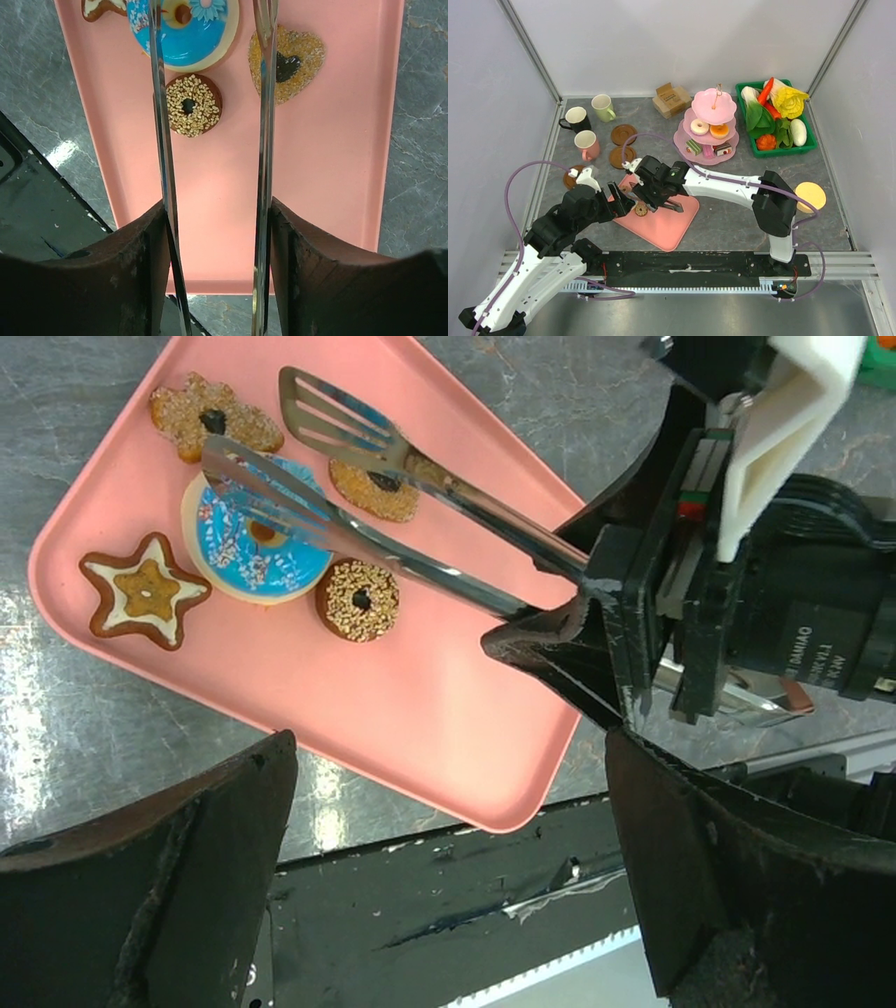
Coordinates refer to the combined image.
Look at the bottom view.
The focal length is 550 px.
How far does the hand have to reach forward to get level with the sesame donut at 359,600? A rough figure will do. 13 cm
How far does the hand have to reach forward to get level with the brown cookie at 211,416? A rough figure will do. 17 cm
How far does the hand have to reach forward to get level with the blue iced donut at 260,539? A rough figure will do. 12 cm
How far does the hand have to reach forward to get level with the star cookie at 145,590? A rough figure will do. 10 cm
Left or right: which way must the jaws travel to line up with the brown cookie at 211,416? left
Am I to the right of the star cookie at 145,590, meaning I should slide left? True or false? true
